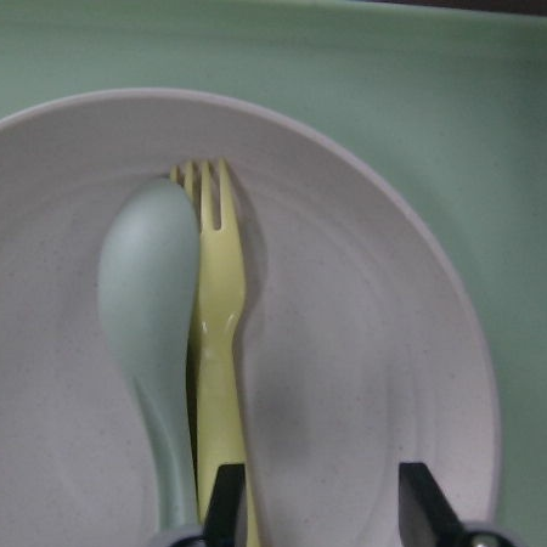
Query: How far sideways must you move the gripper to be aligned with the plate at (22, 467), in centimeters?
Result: 9.8 to the left
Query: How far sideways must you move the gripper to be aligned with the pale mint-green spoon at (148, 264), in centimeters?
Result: 5.2 to the left
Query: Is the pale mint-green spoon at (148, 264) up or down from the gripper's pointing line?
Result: up
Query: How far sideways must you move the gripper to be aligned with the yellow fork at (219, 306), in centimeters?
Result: 3.1 to the left
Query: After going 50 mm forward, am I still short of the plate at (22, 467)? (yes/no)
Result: no
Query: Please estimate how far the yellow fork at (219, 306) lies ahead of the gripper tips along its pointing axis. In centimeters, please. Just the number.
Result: 2.5
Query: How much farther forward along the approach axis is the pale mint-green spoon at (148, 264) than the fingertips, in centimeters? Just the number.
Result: 1.9
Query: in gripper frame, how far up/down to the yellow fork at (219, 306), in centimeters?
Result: 5.1 up
